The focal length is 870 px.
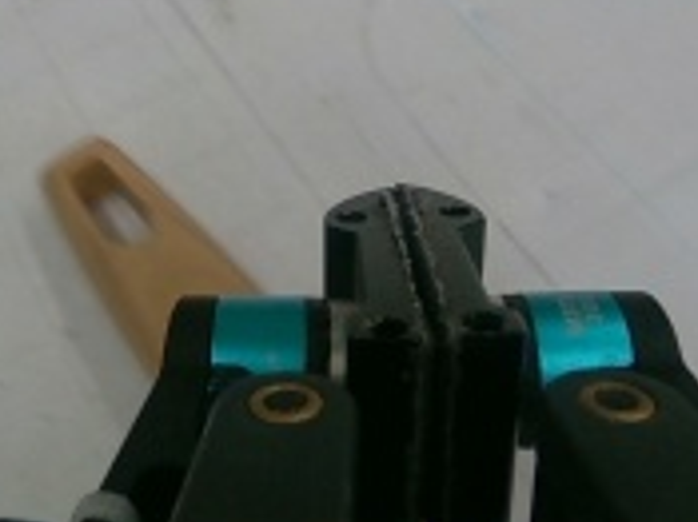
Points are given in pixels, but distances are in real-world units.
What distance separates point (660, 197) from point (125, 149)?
4.09 inches

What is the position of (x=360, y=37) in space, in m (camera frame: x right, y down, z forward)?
(0.002, -0.048, 0.186)

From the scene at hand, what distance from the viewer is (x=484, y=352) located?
0.07 metres

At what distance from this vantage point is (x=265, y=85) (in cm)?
18.0

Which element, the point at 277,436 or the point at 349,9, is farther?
the point at 349,9

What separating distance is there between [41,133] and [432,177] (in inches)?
3.16

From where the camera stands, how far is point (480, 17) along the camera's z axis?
0.19 m

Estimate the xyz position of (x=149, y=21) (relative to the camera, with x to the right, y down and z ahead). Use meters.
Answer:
(-0.044, -0.053, 0.189)

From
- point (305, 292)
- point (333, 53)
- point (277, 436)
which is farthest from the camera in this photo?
point (333, 53)

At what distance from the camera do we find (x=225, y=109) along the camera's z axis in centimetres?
17.7

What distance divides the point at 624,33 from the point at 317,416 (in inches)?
5.73

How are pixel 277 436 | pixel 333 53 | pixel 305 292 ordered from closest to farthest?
1. pixel 277 436
2. pixel 305 292
3. pixel 333 53

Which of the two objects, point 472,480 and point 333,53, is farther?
point 333,53

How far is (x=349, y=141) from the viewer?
0.566 feet

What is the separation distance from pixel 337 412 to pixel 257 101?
12.1 centimetres

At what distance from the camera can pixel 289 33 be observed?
187mm

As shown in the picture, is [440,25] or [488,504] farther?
[440,25]

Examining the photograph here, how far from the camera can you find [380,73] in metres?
0.18

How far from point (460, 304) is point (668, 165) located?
10.7 centimetres

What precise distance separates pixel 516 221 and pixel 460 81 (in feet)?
0.11

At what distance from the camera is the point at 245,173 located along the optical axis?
169mm

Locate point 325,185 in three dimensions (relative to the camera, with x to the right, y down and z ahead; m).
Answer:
(-0.005, -0.015, 0.168)

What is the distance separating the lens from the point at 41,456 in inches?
5.62
